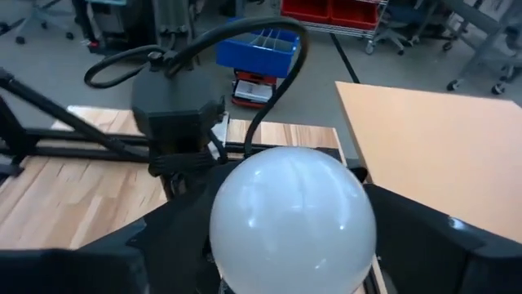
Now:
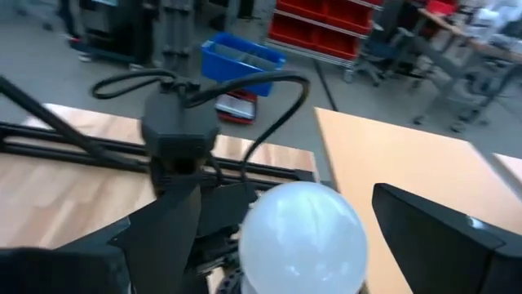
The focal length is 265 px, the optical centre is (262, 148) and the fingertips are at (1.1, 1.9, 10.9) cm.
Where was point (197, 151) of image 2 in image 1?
[195, 129]
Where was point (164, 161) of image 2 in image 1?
[161, 144]
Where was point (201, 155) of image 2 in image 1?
[201, 133]
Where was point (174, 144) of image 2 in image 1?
[166, 123]
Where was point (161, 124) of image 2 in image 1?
[151, 103]
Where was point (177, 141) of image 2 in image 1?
[169, 119]
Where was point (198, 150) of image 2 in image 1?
[196, 128]
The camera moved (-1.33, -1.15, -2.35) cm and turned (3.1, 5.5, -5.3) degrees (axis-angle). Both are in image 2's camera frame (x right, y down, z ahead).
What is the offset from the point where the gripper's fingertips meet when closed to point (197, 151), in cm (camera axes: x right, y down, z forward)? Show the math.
Same point in image 1: (195, 129)
Lens distortion: small
Corrected for the turn = (195, 129) rotated by (-3.1, -5.5, 5.3) degrees = (169, 136)
Parallax in x = 169 - 197 = -28 px
Pixels from centre = 169 - 262 = -93 px
Depth = (focal length * move right - pixels from centre * move ahead) / parallax = (265 * (-1.33) - (-93) * (-2.35)) / (-28) = (-352.45 - 218.55) / (-28) = -571 / (-28) = 20.4 cm
Right of the camera = (x - centre x) * depth / focal length = (197 - 262) * 20.4 / 265 = -5.0 cm
Down from the camera = (y - centre y) * depth / focal length = (151 - 148) * 20.4 / 265 = 0.2 cm
From the fingertips = (right, down, depth) - fingertips = (-5.0, 0.2, 20.4) - (1.1, 1.9, 10.9) = (-6.1, -1.7, 9.5) cm
Would closing now pinch that exact spot? no
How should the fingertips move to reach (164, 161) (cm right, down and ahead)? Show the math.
Same point in image 1: (161, 144)
Lens distortion: small
Corrected for the turn = (161, 144) rotated by (-3.1, -5.5, 5.3) degrees = (131, 148)
Parallax in x = 131 - 164 = -33 px
Pixels from centre = 131 - 262 = -131 px
Depth = (focal length * move right - pixels from centre * move ahead) / parallax = (265 * (-1.33) - (-131) * (-2.35)) / (-33) = (-352.45 - 307.85) / (-33) = -660.3 / (-33) = 20.0 cm
Right of the camera = (x - centre x) * depth / focal length = (164 - 262) * 20.0 / 265 = -7.4 cm
Down from the camera = (y - centre y) * depth / focal length = (161 - 148) * 20.0 / 265 = 1.0 cm
From the fingertips = (right, down, depth) - fingertips = (-7.4, 1.0, 20.0) - (1.1, 1.9, 10.9) = (-8.5, -0.9, 9.1) cm
Would closing now pinch that exact spot? no
